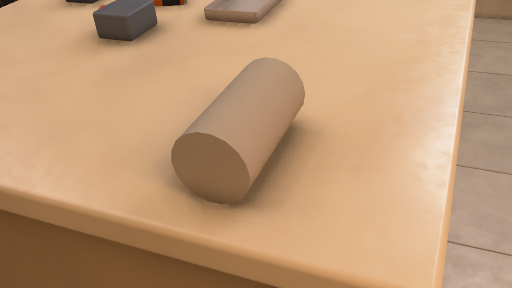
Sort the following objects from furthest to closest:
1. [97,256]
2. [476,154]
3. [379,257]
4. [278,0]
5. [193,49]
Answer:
[476,154] > [278,0] > [193,49] > [97,256] > [379,257]

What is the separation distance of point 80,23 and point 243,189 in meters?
0.794

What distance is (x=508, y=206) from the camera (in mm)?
1754

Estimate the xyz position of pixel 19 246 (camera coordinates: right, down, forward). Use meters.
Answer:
(-0.373, 0.162, 0.766)

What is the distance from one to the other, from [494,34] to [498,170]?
145.9 centimetres

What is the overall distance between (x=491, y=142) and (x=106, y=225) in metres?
1.922

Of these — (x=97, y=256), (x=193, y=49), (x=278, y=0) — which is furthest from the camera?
(x=278, y=0)

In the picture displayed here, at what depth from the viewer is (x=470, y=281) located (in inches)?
58.76

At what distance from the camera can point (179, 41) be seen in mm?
1009

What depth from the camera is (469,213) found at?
5.702ft

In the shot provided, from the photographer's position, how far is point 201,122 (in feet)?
1.789

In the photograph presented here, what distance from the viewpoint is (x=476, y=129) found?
2.176 meters

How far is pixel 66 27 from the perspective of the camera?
3.700 feet

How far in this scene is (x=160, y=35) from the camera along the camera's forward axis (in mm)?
1045

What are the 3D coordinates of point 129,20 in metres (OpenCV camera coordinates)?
(-0.261, -0.254, 1.000)

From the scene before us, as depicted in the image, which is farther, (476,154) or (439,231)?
(476,154)

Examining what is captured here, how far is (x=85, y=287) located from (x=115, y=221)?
24.7 cm

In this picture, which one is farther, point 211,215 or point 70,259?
point 70,259

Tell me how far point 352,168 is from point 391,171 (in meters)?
0.048

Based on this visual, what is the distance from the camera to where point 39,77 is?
90.6cm

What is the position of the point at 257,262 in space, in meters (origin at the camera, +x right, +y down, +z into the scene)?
(0.002, 0.125, 0.511)

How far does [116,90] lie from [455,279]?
1199 mm
